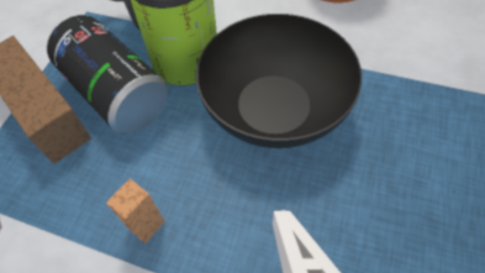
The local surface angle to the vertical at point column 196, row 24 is 0°.
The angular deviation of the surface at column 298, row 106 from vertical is 90°.
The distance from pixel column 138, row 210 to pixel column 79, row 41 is 0.18 m.
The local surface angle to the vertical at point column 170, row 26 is 0°.
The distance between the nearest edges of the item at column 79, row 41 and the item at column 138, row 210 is 0.07 m.
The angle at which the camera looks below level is 59°.
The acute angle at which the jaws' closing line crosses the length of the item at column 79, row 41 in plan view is 49°.
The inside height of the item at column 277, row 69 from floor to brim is 0.05 m.
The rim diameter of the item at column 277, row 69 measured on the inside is 0.14 m.
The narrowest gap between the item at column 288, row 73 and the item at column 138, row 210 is 0.08 m.
